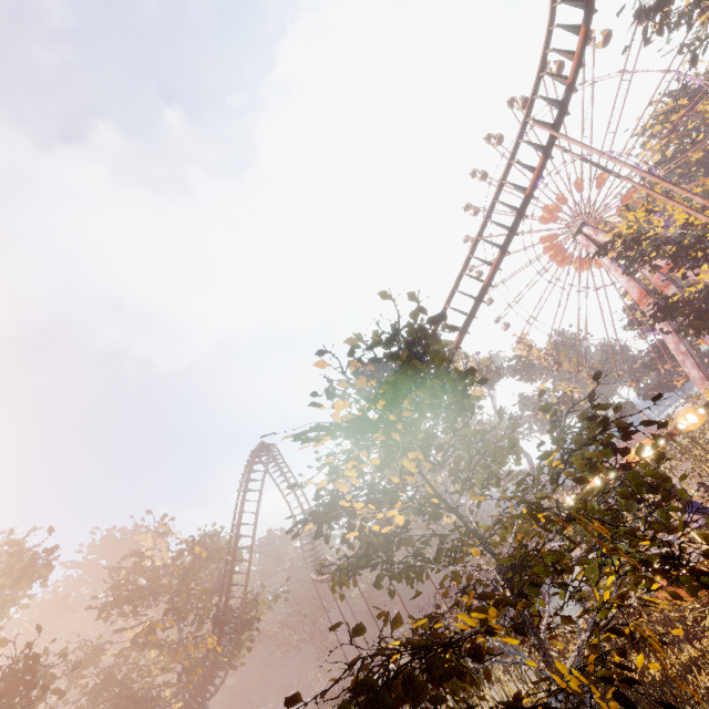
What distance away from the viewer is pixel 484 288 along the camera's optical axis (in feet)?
58.1

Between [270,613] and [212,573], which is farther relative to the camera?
[270,613]

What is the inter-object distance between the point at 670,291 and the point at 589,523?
56.6 meters

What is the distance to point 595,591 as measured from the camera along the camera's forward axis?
539 cm

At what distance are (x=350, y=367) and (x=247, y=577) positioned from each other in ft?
101

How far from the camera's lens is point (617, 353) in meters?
79.2

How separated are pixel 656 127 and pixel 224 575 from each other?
89268mm

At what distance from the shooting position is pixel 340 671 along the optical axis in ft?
197

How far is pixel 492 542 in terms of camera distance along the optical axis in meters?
6.92

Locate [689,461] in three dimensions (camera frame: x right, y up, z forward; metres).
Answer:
(32.91, -10.50, 34.81)

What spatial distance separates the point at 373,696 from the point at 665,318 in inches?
1457

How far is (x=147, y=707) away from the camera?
2527 centimetres

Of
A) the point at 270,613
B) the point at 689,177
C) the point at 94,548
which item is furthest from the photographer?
the point at 270,613

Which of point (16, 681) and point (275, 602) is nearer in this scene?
point (16, 681)

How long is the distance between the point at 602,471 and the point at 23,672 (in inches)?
858

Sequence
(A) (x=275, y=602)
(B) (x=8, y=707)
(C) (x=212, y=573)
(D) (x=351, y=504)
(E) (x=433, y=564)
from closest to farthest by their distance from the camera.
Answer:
(D) (x=351, y=504) → (E) (x=433, y=564) → (B) (x=8, y=707) → (C) (x=212, y=573) → (A) (x=275, y=602)

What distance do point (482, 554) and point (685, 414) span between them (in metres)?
12.0

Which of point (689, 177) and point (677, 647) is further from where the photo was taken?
point (689, 177)

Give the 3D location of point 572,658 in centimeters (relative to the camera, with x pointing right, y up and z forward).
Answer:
(264, -369, 430)

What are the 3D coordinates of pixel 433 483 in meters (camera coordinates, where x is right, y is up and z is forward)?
(1.66, -2.70, 7.43)

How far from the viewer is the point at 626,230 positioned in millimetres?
33562

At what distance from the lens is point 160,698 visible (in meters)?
24.8

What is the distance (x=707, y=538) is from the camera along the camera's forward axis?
3695 mm
